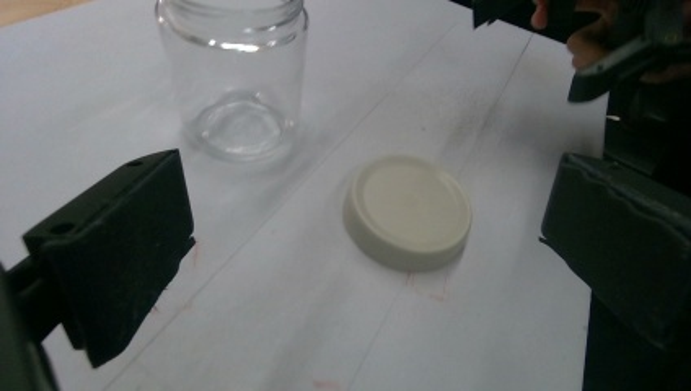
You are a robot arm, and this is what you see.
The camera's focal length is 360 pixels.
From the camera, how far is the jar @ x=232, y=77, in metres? Around 0.201 m.
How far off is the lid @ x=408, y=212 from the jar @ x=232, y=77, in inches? Around 5.2 in.
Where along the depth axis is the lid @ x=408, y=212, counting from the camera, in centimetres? Around 22.3 cm.
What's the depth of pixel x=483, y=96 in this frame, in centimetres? Around 36.0 cm.
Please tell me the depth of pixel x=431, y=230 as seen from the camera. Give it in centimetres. Around 21.8 cm.
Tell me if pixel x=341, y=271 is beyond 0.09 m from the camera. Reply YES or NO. YES.
